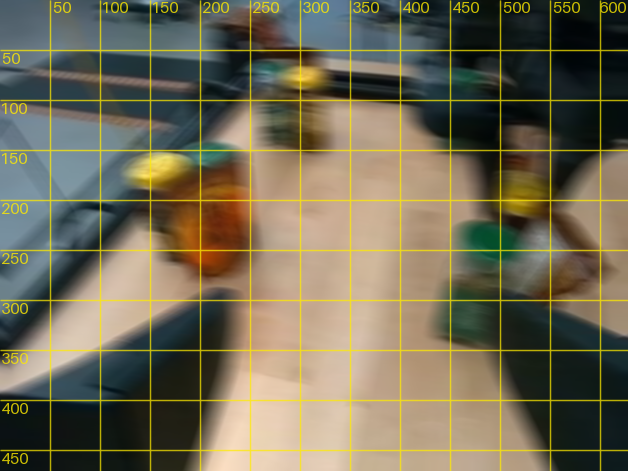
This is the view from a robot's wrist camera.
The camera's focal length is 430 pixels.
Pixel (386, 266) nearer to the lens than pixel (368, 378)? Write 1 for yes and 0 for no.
0
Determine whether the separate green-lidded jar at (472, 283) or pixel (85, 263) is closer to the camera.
The separate green-lidded jar at (472, 283)
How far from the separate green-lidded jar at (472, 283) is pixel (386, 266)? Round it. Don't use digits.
Thirteen centimetres
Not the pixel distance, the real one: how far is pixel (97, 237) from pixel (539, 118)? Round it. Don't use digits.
Forty-three centimetres
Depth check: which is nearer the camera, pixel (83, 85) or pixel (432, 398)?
Pixel (432, 398)
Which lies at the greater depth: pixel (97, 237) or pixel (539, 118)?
Pixel (97, 237)
